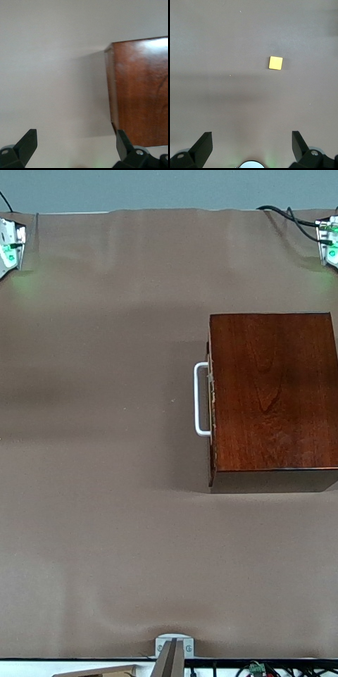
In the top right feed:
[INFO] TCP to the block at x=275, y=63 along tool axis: 409 mm
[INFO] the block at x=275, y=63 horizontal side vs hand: Right
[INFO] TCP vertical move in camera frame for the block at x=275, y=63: Up
